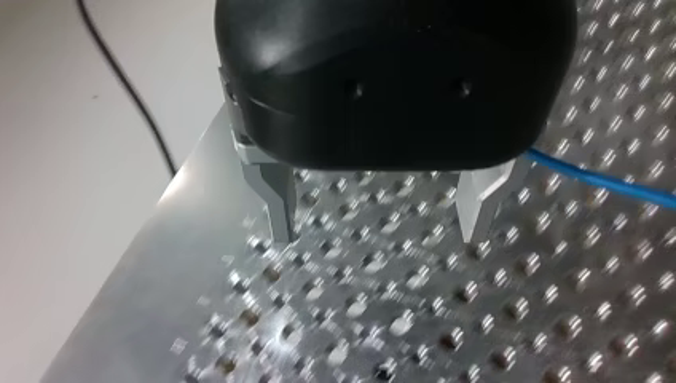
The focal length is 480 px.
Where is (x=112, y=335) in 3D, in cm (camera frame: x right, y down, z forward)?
(-10.0, 5.6, 21.0)

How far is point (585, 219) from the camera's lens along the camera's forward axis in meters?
0.210

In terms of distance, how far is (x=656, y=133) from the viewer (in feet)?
0.736

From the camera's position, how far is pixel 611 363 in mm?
181

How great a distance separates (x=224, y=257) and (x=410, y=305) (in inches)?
3.43

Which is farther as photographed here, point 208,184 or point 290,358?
point 208,184

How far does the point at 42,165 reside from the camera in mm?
1024

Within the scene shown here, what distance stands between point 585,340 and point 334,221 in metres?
0.113

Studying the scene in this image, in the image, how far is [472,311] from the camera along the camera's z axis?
0.196 meters

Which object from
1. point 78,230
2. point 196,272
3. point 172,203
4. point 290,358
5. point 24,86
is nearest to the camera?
point 290,358

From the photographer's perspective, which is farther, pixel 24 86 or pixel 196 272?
pixel 24 86

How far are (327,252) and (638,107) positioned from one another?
0.164m

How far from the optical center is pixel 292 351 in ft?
0.648

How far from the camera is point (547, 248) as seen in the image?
0.674 ft

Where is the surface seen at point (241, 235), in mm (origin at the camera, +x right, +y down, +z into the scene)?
(-48, 13, 227)

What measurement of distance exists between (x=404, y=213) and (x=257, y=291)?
74 millimetres

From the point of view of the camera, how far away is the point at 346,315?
0.664 ft

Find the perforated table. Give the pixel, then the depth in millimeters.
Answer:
(399, 318), 199 millimeters
